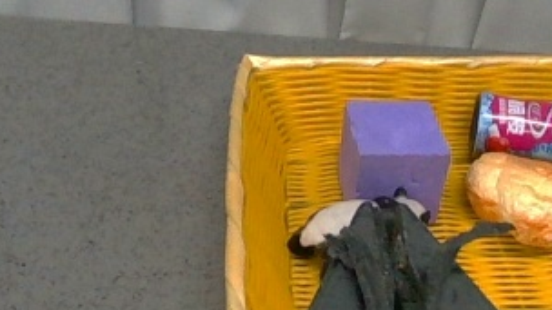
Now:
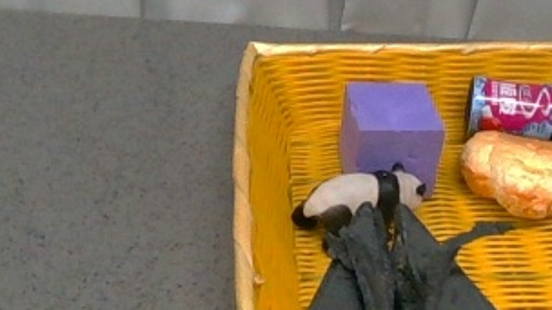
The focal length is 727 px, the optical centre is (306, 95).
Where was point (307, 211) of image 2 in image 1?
[304, 240]
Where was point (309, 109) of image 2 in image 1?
[307, 126]
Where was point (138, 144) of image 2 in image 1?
[127, 162]
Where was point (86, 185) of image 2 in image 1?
[71, 208]
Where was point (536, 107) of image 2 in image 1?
[546, 127]
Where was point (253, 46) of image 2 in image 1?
[248, 59]
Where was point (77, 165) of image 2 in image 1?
[62, 185]
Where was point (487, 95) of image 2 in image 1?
[494, 113]
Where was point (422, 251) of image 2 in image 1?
on the gripper
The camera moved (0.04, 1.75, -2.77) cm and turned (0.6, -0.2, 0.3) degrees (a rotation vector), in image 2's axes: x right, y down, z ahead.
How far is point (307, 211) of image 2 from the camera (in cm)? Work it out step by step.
Same point in image 1: (304, 240)
Lens distortion: small
Corrected for the turn = (304, 240) rotated by (-0.6, 0.2, -0.3) degrees = (307, 248)
Parallax in y = 248 - 211 = 37 px
Pixels from centre = 248 - 95 = 153 px
Depth = (focal length · move down - pixels from centre · move ahead) / parallax = (727 · 1.75 - 153 · (-2.77)) / 37 = (1272.25 - (-423.81)) / 37 = 1696.06 / 37 = 45.8 cm
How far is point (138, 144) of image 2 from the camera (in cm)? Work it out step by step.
Same point in image 1: (127, 162)
Lens distortion: small
Corrected for the turn = (127, 162) rotated by (-0.6, 0.2, -0.3) degrees = (130, 171)
Parallax in y = 171 - 144 = 27 px
Pixels from centre = 171 - 95 = 76 px
Depth = (focal length · move down - pixels from centre · move ahead) / parallax = (727 · 1.75 - 76 · (-2.77)) / 27 = (1272.25 - (-210.52)) / 27 = 1482.77 / 27 = 54.9 cm
